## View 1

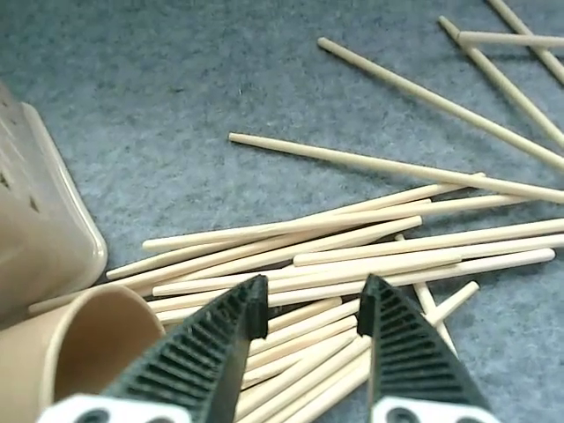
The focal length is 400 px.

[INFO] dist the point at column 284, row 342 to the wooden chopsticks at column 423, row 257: 7 centimetres
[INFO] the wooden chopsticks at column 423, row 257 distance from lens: 18 centimetres
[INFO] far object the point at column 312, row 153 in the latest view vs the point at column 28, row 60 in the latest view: The point at column 28, row 60 in the latest view
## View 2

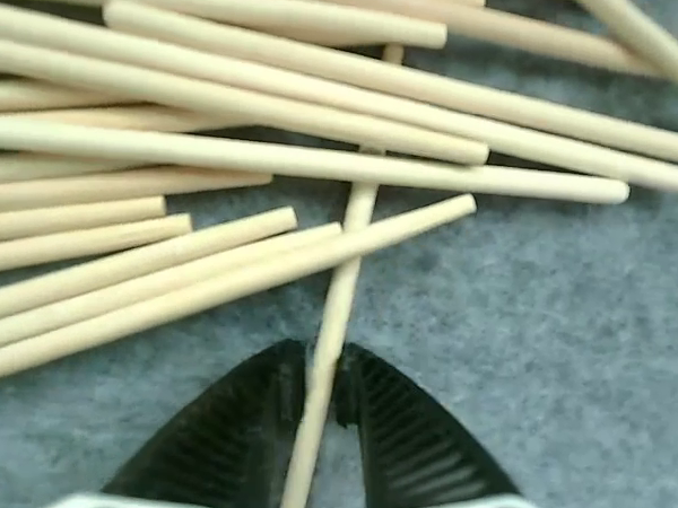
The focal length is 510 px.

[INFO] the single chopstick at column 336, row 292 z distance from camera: 11 centimetres
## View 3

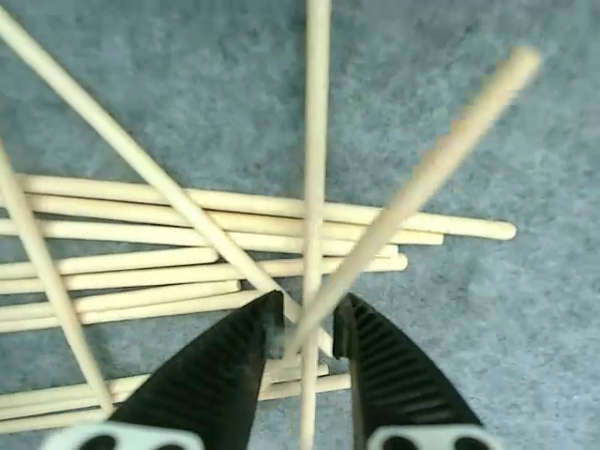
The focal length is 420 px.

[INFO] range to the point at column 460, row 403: 8 centimetres
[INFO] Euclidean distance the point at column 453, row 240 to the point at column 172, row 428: 10 centimetres
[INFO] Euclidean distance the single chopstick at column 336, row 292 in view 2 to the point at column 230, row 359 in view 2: 3 centimetres
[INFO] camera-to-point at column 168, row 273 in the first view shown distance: 18 centimetres
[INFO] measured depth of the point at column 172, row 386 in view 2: 11 centimetres
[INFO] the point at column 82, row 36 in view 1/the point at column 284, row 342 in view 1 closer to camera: The point at column 284, row 342 in view 1
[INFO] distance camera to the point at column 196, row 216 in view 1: 20 centimetres
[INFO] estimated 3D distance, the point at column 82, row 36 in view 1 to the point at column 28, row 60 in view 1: 4 centimetres
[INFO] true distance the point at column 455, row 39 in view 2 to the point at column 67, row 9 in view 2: 8 centimetres
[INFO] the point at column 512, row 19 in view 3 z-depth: 10 centimetres
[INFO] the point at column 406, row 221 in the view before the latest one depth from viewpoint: 11 centimetres
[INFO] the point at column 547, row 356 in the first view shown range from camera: 16 centimetres
